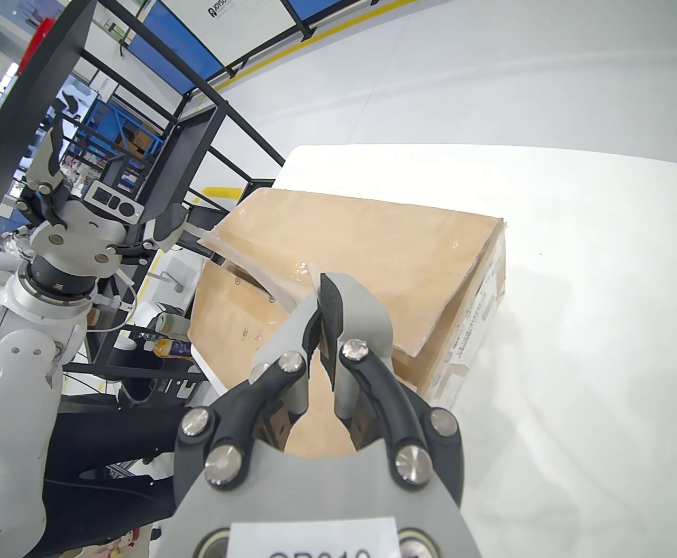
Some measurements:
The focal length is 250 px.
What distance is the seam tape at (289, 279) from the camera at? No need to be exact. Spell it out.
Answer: two hundred forty millimetres
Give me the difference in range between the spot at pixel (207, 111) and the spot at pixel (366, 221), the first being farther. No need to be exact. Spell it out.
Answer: four hundred fifty-seven millimetres
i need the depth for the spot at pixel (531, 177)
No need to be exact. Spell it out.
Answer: three hundred fourteen millimetres
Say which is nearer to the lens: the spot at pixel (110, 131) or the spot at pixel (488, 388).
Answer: the spot at pixel (488, 388)
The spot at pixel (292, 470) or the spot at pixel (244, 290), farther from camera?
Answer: the spot at pixel (244, 290)
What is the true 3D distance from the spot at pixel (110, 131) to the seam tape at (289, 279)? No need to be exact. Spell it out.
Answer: three thousand two hundred sixty-one millimetres
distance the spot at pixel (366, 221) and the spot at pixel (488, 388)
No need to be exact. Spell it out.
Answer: two hundred twenty-seven millimetres
